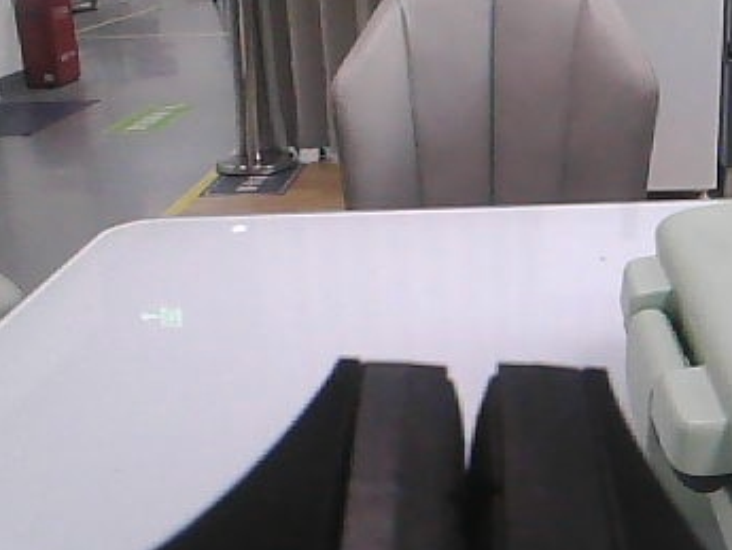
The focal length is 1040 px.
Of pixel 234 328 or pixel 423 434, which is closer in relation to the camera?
pixel 423 434

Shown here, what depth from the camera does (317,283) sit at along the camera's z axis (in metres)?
0.80

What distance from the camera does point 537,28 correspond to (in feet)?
5.07

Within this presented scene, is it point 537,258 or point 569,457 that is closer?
point 569,457

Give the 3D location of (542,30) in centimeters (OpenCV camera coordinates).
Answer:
(26.6, -37.1, 154.4)

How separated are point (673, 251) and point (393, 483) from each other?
45.2 cm

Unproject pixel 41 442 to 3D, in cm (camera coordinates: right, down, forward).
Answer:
(-17.4, 9.0, 59.7)

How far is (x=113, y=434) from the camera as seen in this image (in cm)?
59.8

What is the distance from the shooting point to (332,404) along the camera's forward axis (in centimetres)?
10.3

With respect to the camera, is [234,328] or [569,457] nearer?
[569,457]

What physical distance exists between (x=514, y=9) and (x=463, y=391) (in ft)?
3.47

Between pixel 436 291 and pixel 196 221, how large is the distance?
0.977 ft

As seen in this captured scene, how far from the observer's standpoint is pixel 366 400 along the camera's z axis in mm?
105

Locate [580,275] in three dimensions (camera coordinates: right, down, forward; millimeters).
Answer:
(163, 0, 782)

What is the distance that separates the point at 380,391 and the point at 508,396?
1.3 cm

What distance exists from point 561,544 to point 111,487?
49.4cm

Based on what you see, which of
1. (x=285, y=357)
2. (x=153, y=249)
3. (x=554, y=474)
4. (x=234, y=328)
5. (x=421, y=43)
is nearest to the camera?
(x=554, y=474)

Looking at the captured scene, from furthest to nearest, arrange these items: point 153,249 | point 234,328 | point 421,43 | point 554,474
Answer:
point 421,43 > point 153,249 > point 234,328 > point 554,474

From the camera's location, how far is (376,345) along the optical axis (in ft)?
2.25

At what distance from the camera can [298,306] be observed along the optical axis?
2.494 ft

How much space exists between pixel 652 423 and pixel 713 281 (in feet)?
0.23

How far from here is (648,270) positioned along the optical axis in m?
0.52

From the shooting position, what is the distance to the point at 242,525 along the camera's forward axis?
82 mm
